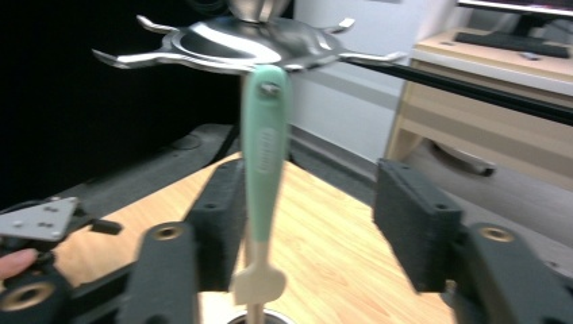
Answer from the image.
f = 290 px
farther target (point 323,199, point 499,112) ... point 499,112
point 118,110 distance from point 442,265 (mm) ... 1683
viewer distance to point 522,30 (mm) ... 1412
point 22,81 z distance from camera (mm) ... 1135
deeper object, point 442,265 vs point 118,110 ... point 118,110
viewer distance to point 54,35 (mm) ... 1147
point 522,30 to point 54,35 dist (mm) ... 2076
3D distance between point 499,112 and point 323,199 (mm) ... 1004
